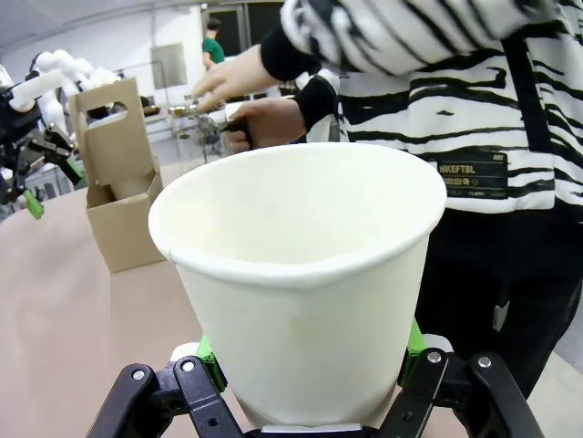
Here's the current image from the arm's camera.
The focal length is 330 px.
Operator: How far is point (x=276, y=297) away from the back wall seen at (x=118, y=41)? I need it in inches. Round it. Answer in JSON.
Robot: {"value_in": 238}
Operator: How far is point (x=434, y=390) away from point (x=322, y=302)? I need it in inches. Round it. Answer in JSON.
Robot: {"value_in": 2}
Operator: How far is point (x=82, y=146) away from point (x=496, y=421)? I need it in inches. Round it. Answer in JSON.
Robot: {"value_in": 18}
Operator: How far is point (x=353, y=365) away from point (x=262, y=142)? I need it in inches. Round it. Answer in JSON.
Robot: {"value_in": 15}
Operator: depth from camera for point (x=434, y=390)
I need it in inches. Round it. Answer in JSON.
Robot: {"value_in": 3}
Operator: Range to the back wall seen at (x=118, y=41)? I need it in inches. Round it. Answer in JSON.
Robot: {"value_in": 172}
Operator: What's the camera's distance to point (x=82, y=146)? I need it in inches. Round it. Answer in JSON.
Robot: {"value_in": 14}
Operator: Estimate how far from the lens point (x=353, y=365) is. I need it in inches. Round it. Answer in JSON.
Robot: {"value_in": 3}
